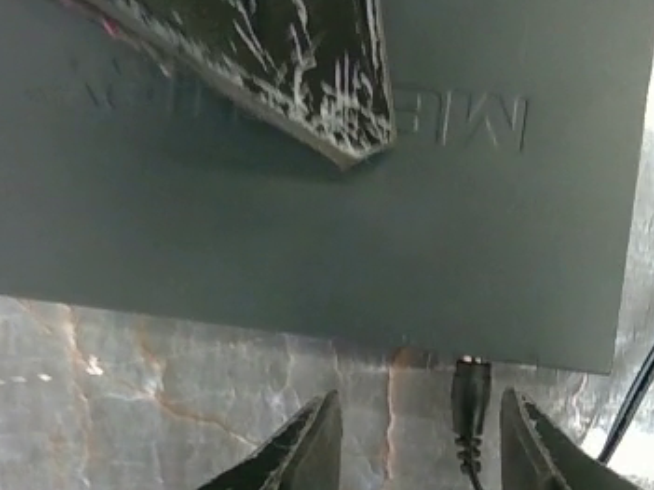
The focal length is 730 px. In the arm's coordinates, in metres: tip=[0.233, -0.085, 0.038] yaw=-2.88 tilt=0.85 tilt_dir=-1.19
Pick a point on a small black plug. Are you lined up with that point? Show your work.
Small black plug: pixel (472, 403)
Spot straight below the gripper: (439, 390)
Offset right in the image ≈ 0.009 m
Offset up in the image ≈ -0.002 m
Image right, in the arm's axes = (cos(yaw), sin(yaw)) = (cos(-2.88), sin(-2.88)) = (-0.966, -0.259)
Image up, in the arm's axes = (-sin(yaw), cos(yaw)) = (0.259, -0.966)
Move = offset right × image right + offset up × image up = 0.009 × (-0.966, -0.259) + (-0.002) × (0.259, -0.966) = (-0.009, 0.000) m
New position = tip + move = (0.233, -0.085) + (-0.009, 0.000) = (0.224, -0.085) m
Length of the move = √((-0.009)² + 0.000²) = 0.009 m
Lined up (within 0.02 m)? 0.009 < 0.02, so yes
